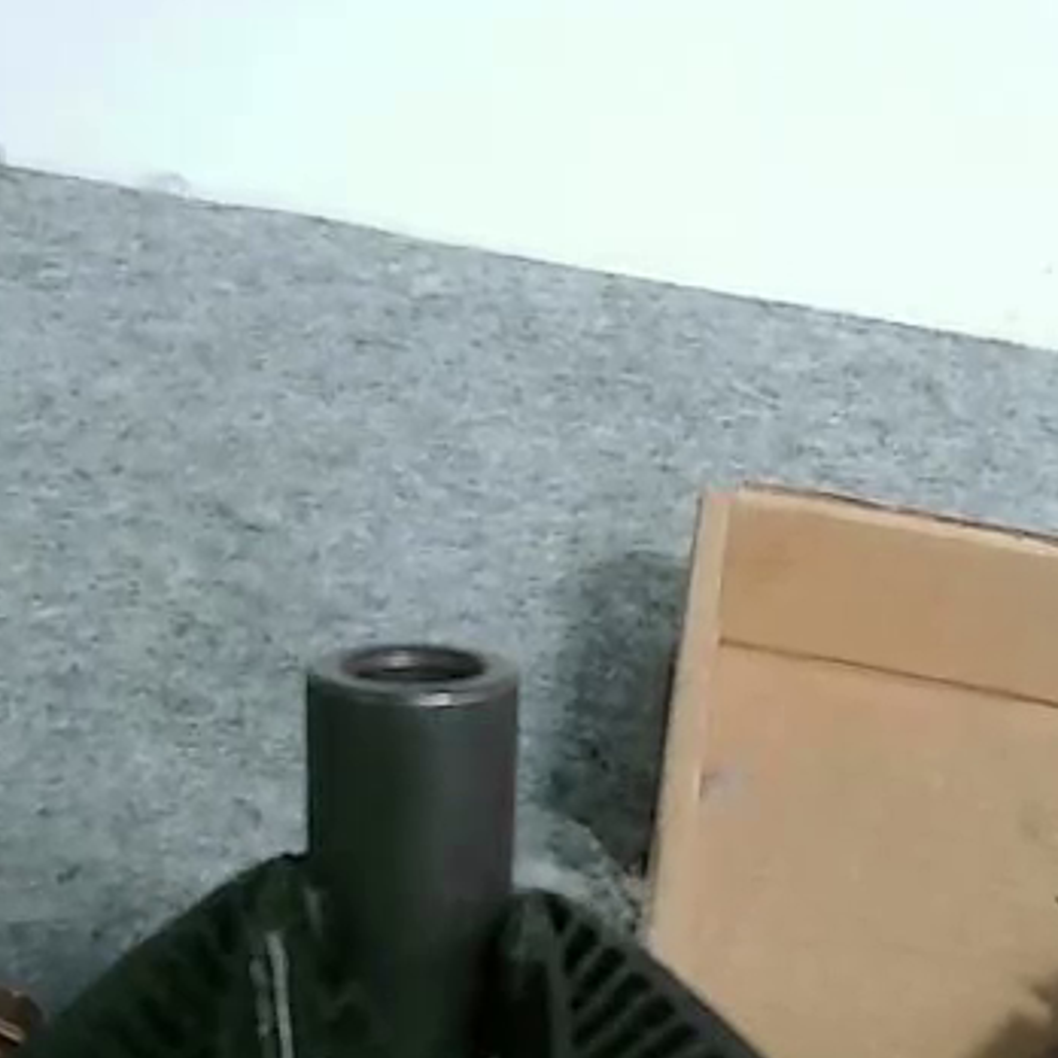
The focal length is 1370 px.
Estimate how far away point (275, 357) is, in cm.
38.9
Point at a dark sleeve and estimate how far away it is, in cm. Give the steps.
Position in the image: (408, 828)
Opposite edges: (309, 861), (512, 867)
Size in pixels = sqrt((512 - 309)**2 + (867 - 861)**2) = 203 px
Physical size ~ 1.8 cm
Depth = focal length * physical size / size in pixels = 1370 * 1.8 / 203 = 12.1 cm
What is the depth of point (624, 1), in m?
0.40
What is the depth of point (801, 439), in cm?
38.3
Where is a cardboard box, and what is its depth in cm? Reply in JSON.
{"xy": [901, 837], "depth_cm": 27.3}
